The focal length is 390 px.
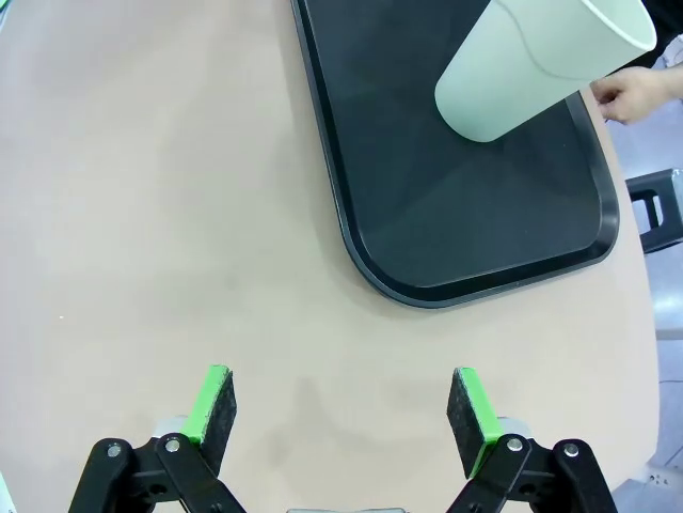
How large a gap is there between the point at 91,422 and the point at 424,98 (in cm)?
33.7

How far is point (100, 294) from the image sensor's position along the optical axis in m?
0.22

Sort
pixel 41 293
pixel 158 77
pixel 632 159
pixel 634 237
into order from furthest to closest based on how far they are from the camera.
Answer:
pixel 632 159 → pixel 634 237 → pixel 158 77 → pixel 41 293

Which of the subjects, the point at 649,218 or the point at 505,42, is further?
the point at 649,218

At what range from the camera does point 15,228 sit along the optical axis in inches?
8.15

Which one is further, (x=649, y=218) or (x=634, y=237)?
(x=649, y=218)

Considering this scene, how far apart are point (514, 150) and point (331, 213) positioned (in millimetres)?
165

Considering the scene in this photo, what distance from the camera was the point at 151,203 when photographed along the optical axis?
0.760 ft

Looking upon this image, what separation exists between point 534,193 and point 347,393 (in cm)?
21.3

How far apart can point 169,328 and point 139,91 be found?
0.573 feet

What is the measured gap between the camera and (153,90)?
0.790 ft

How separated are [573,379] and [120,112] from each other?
416 millimetres

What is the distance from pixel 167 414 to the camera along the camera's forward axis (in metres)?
0.22

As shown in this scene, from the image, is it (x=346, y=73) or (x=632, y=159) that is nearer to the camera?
(x=346, y=73)

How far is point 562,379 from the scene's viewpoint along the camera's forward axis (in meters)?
0.27

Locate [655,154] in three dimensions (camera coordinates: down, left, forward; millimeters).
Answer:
(-605, -1711, 1543)

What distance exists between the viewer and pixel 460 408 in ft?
0.38

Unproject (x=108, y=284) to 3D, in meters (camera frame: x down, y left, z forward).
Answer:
(0.013, 0.153, 0.219)

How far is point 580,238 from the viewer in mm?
291

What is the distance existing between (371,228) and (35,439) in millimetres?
288

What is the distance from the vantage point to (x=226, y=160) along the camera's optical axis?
0.24m

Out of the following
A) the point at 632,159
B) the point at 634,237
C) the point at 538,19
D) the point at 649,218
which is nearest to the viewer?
the point at 538,19

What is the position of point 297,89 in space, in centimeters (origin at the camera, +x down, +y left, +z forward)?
(-12.9, 3.3, 26.2)
